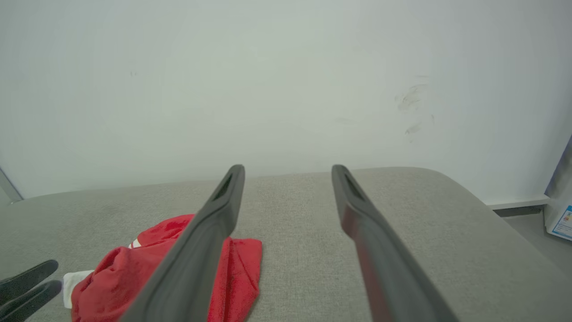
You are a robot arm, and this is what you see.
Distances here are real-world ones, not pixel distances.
Pixel (508, 14) and pixel (101, 255) are 975 millimetres apart.
Of pixel (508, 14) and pixel (101, 255), the one sitting further away is pixel (508, 14).
Between pixel (485, 69) and pixel (350, 290), the one that lies farther from the camera is pixel (485, 69).
Of pixel (126, 262) and pixel (466, 286), the camera is closer to pixel (126, 262).
The range from the camera to pixel (343, 157) is 664 millimetres.
